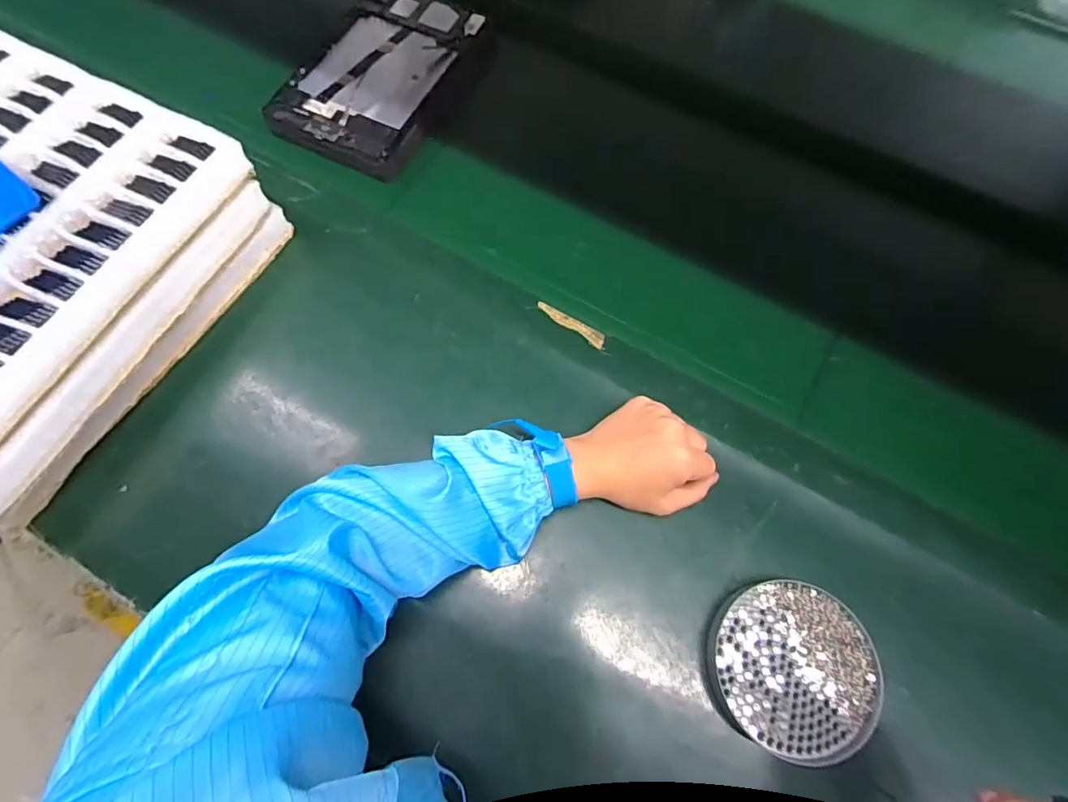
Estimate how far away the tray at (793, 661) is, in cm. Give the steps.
Opposite edges: (793, 579), (793, 764)
Real size ~ 13.3 cm
Apparent size = 764 - 579 = 185 px
Focal length ~ 510 px
Depth = focal length * real size / apparent size = 510 * 13.3 / 185 = 36.7 cm
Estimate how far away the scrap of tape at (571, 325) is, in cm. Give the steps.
Opposite edges: (537, 301), (605, 344)
Real size ~ 7.4 cm
Apparent size = sqrt((605 - 537)**2 + (344 - 301)**2) = 80 px
Depth = focal length * real size / apparent size = 510 * 7.4 / 80 = 47.2 cm
